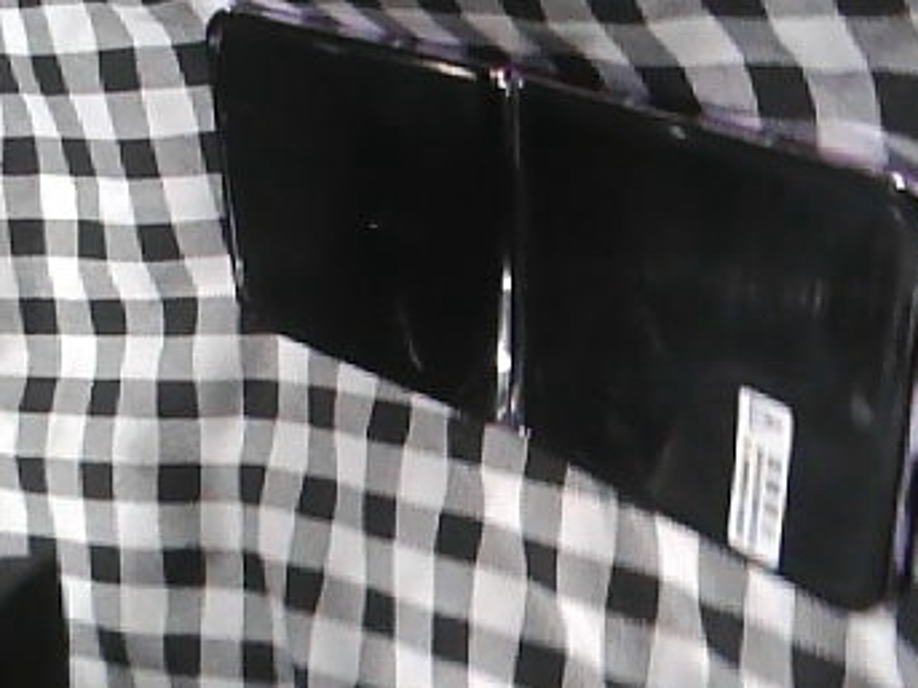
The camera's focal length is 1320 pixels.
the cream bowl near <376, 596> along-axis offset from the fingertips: not found
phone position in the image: <566, 295>
